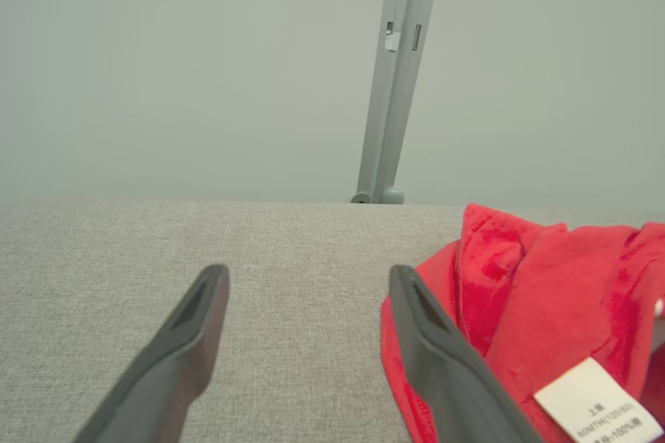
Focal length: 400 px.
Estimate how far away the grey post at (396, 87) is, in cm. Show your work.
Actual span ≈ 7.0 cm
Endpoints: (371, 84), (414, 90)
Span in the image = √((414 - 371)² + (90 - 84)²) = 43 px
Depth = focal length × actual span / span in the image = 400 × 7.0 / 43 = 65.1 cm
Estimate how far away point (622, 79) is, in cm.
63.0
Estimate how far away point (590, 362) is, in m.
0.14
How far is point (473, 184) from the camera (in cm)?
72.3
